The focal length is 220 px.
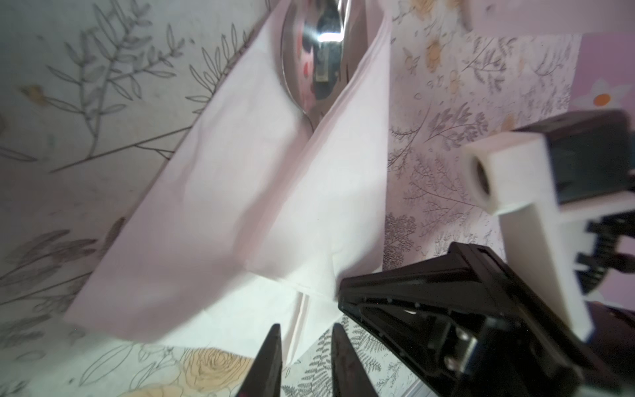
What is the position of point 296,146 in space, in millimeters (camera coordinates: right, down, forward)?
(-7, -31, 118)

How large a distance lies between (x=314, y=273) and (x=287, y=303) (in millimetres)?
27

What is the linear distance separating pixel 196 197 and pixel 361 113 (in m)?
0.088

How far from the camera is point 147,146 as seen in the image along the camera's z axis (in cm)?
8.7

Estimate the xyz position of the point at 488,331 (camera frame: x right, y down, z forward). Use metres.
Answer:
(0.087, 0.055, 0.107)

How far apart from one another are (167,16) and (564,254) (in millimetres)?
183

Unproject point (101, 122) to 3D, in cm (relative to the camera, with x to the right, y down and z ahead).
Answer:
(-7.4, -2.9, 7.9)

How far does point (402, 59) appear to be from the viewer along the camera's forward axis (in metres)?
0.151

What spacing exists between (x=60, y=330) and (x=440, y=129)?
0.256m

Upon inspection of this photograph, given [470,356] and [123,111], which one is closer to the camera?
[123,111]

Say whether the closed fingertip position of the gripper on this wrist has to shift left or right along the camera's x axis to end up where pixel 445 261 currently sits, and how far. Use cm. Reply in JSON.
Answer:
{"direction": "right", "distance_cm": 8.9}

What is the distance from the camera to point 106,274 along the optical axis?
0.286 ft

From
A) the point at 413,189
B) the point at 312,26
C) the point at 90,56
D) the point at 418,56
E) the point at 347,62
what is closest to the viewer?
the point at 90,56

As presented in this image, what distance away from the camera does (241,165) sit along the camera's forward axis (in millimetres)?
106

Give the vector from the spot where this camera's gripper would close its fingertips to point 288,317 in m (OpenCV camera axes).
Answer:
(-0.012, 0.013, 0.045)

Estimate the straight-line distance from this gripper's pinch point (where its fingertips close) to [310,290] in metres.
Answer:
0.038

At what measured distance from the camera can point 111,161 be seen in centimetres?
8.2

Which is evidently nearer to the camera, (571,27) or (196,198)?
(196,198)

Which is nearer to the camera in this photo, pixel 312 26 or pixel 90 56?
pixel 90 56

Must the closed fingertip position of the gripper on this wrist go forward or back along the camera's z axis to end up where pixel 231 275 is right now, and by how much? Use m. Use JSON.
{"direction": "forward", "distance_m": 0.020}

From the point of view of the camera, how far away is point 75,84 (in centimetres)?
7.4

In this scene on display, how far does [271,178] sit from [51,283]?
0.090m

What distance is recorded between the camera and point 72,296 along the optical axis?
0.083m

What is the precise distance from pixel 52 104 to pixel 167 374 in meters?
0.114

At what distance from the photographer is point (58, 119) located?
0.241 feet

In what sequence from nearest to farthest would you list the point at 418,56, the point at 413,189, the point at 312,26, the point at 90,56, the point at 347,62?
the point at 90,56 → the point at 312,26 → the point at 347,62 → the point at 418,56 → the point at 413,189

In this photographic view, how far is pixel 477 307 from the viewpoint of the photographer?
0.355 ft
